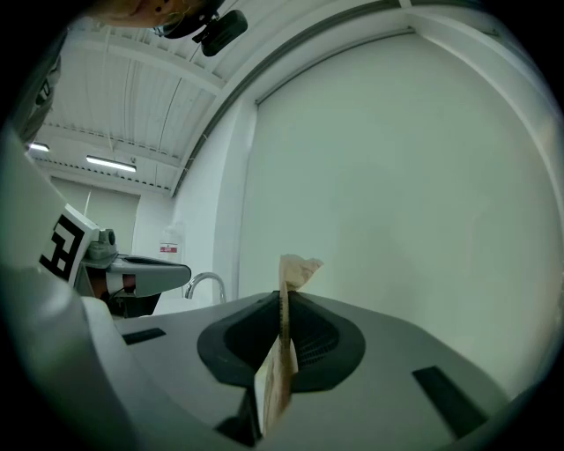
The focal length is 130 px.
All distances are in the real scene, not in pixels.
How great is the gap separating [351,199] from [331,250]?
7.18 inches

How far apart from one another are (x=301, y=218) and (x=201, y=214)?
79.3 centimetres

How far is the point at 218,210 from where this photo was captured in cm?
71.2

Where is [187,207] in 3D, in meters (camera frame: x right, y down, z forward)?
(-1.193, -0.222, 1.447)

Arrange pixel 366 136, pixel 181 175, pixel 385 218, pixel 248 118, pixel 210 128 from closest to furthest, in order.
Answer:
pixel 385 218 → pixel 366 136 → pixel 248 118 → pixel 210 128 → pixel 181 175

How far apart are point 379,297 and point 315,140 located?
65.5cm

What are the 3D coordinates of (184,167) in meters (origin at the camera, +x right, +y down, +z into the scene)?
(-2.018, -1.181, 2.248)

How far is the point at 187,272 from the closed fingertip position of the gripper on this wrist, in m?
0.137

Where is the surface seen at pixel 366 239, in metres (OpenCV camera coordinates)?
(0.249, 0.042, 0.360)

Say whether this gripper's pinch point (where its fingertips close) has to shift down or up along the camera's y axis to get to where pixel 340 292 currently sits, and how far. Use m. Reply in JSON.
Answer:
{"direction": "down", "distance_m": 0.161}

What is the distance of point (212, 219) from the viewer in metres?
0.720

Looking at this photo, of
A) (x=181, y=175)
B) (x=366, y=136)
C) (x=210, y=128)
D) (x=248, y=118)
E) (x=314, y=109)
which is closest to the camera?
(x=366, y=136)

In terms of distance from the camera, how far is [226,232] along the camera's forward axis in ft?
2.377

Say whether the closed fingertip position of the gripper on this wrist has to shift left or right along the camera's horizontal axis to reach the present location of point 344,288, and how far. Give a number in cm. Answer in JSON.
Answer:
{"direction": "right", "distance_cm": 19.8}

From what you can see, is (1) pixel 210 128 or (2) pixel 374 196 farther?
(1) pixel 210 128

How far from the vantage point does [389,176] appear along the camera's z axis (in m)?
0.338

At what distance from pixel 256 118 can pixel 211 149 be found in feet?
1.843

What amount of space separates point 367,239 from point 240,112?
131.0 centimetres

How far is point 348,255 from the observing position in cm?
38.5

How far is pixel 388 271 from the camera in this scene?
0.303 meters

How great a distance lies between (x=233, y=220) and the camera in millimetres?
767

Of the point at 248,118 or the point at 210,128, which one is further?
the point at 210,128

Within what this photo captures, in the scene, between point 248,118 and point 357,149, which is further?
point 248,118

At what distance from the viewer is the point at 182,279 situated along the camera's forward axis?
150 millimetres

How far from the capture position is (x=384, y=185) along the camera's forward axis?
345 millimetres

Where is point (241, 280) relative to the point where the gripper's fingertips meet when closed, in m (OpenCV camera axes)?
(-0.224, 0.260, 0.596)

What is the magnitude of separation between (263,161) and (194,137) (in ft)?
5.647
